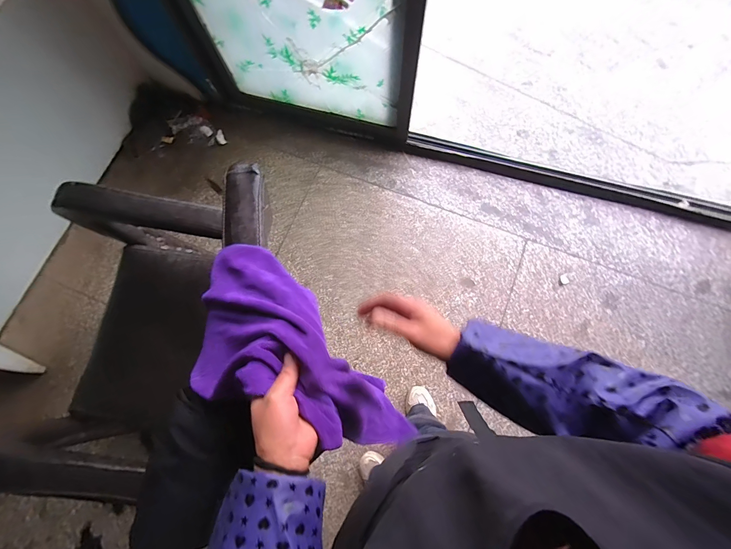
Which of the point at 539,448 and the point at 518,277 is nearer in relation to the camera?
the point at 539,448

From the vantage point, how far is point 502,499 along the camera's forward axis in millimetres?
189

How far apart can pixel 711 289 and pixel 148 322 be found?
1.93 m

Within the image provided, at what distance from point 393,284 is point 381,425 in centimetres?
77.2

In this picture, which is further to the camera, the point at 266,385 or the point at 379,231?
the point at 379,231

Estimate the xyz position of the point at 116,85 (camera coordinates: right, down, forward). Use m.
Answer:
(-1.041, -0.787, 1.377)

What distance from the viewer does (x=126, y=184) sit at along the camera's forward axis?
4.798 feet

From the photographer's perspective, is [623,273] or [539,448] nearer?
[539,448]

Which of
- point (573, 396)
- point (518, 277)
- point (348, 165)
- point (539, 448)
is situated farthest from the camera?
point (348, 165)

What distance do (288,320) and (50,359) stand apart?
1437mm

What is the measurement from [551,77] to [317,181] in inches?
47.22

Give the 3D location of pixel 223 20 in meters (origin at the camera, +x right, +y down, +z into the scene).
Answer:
(-0.500, -0.891, 1.160)

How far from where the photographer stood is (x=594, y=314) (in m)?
1.26

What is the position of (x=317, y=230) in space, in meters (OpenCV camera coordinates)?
(-0.204, -0.185, 1.387)

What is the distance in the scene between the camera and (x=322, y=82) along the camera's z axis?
1.27m

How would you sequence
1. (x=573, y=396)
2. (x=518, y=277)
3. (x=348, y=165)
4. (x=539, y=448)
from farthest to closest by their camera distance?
(x=348, y=165), (x=518, y=277), (x=573, y=396), (x=539, y=448)

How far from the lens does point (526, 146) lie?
57.47 inches

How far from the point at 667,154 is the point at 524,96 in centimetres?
65.1

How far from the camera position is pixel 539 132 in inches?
58.08

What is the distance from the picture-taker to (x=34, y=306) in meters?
1.32

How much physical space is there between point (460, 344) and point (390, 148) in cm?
125.4

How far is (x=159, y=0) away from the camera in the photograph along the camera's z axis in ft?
3.72

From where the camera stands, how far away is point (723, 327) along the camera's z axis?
122.6cm
